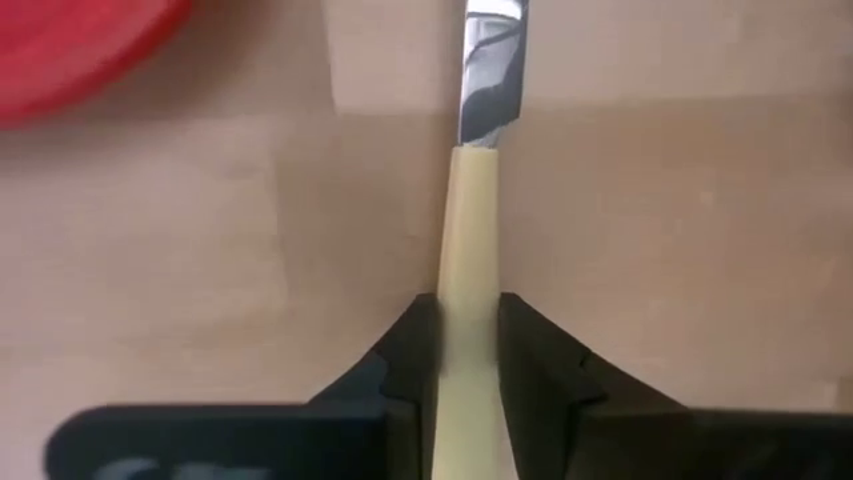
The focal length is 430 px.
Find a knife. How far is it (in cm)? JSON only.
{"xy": [469, 424], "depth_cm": 11.2}
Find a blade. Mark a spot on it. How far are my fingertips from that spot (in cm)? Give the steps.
Where the fingertips would meet: pixel (466, 314), depth ≈ 10.9 cm
Blade: pixel (504, 48), depth ≈ 10.6 cm
Forward = object depth - fingertip depth = 10.6 - 10.9 = -0.3 cm
Right of the fingertips ≈ 0.9 cm
Down from the fingertips ≈ -6.6 cm
Total distance = sqrt(forward^2 + right^2 + down^2) = sqrt((-0.3)^2 + 0.9^2 + (-6.6)^2) = 6.7 cm
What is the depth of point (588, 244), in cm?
12.1
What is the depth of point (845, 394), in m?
0.149
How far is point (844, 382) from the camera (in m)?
0.148
